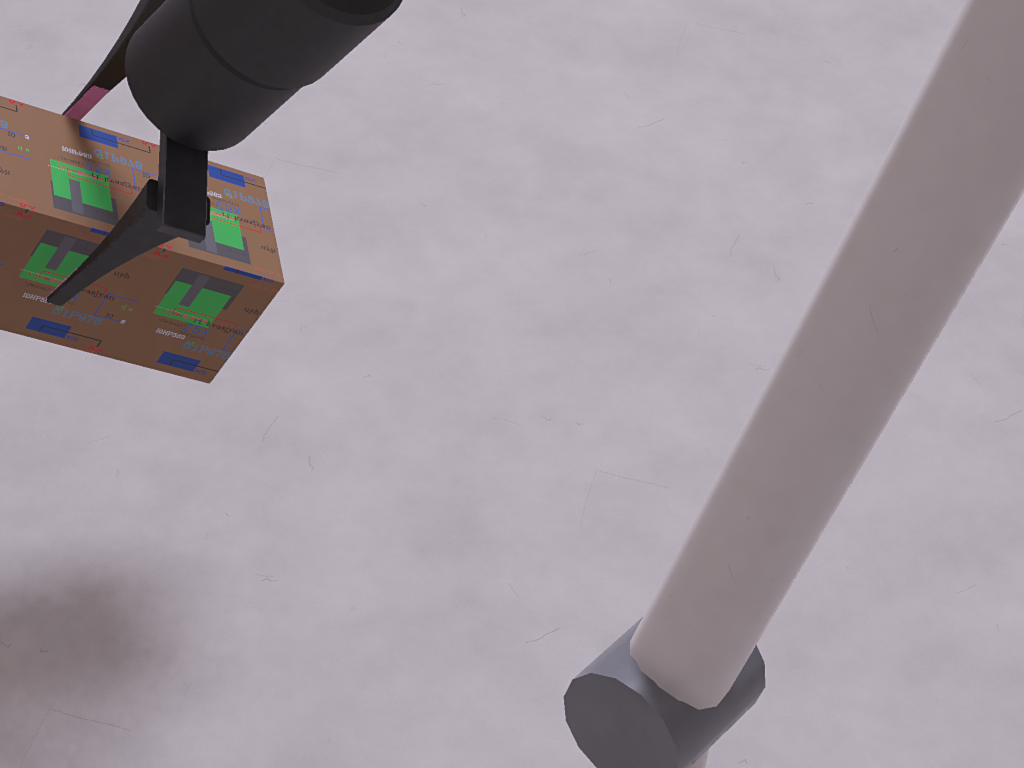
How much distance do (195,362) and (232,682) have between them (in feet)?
0.553

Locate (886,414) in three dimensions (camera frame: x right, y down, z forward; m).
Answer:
(0.126, 0.010, 0.839)

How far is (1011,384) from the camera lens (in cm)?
144.2

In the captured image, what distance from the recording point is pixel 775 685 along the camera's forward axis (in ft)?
4.089

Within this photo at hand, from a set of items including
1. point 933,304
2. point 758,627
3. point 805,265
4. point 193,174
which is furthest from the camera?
point 805,265

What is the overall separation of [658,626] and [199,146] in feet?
0.871

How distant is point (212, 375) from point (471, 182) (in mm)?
420

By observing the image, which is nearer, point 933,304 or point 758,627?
point 933,304

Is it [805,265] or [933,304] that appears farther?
[805,265]

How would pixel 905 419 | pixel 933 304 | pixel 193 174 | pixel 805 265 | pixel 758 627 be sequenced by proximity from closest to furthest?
pixel 933 304 → pixel 758 627 → pixel 193 174 → pixel 905 419 → pixel 805 265

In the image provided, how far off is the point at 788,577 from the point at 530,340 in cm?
54.4

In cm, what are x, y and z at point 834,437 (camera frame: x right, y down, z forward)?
(10.9, 1.8, 84.1)

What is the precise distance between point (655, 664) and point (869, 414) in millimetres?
169

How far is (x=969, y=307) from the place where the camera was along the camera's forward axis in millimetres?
1494

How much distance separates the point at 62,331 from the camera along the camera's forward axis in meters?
1.119

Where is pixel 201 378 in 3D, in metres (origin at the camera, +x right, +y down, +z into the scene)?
(-0.144, -0.003, 1.161)

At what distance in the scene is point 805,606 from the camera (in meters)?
1.290

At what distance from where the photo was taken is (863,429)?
0.839 metres

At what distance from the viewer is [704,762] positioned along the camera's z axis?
1.009 m

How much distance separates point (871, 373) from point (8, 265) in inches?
16.94

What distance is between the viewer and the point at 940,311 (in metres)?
0.798

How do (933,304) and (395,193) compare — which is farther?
(395,193)

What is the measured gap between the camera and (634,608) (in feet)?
4.196
